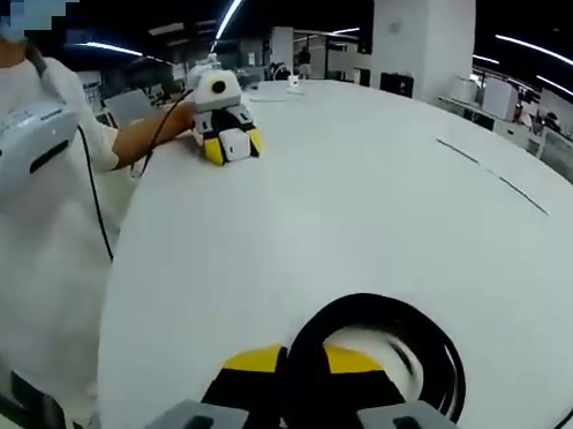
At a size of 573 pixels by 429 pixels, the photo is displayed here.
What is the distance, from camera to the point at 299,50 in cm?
544.9

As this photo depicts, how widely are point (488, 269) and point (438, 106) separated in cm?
326.1

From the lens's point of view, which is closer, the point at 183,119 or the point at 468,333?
the point at 468,333

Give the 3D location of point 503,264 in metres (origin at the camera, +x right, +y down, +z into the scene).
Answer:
(0.197, 0.039, 0.153)

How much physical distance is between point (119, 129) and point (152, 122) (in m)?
0.092

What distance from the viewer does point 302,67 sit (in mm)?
5691

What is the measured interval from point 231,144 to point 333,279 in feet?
0.789

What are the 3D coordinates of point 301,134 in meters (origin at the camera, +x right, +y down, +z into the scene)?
(0.026, -0.147, 0.428)

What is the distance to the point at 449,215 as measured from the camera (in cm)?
21.6

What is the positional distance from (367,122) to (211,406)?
0.585 meters

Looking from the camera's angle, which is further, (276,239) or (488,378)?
(276,239)

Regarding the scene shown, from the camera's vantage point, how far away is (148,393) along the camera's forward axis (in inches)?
3.51

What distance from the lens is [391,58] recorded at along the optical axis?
8.530 ft

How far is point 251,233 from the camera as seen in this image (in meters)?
0.199

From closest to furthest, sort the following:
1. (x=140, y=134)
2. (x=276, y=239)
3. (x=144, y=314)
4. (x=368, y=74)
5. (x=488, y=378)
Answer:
(x=488, y=378) < (x=144, y=314) < (x=276, y=239) < (x=140, y=134) < (x=368, y=74)

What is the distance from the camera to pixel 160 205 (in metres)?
0.243

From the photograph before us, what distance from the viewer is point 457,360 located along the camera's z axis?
90 millimetres

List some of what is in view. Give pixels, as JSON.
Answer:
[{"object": "coiled black cable", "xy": [381, 313]}]
